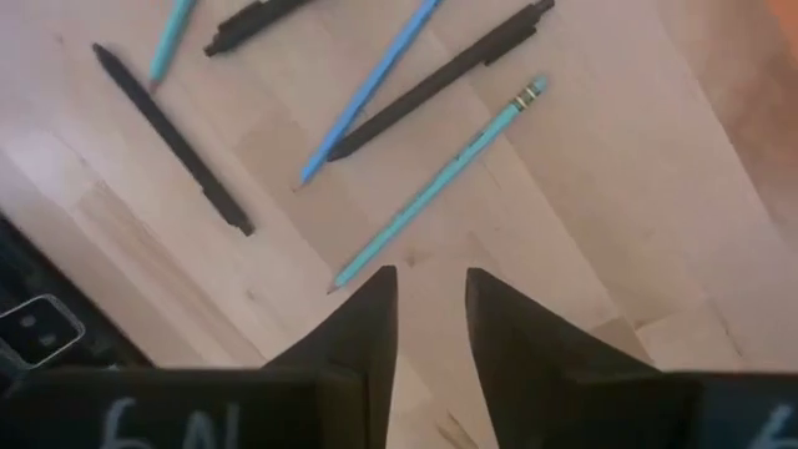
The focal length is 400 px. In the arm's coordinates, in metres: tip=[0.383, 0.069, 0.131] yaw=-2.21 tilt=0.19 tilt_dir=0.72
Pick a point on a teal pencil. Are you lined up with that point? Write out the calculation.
Teal pencil: pixel (435, 181)
Where the gripper would land: (460, 180)
Gap right in the picture ≈ -0.015 m
Gap up in the picture ≈ 0.000 m
Picture right, in the arm's axes = (cos(yaw), sin(yaw)) = (cos(-2.21), sin(-2.21)) = (-0.597, -0.803)
Picture up, in the arm's axes = (-sin(yaw), cos(yaw)) = (0.803, -0.597)
Move = gap right × picture right + gap up × picture up = -0.015 × (-0.597, -0.803) + 0.000 × (0.803, -0.597) = (0.009, 0.012) m
Goal = tip + move = (0.383, 0.069) + (0.009, 0.012) = (0.392, 0.081) m
Distance to move = √(0.009² + 0.012²) = 0.015 m
Lined up (within 0.02 m)? 0.015 < 0.02, so yes
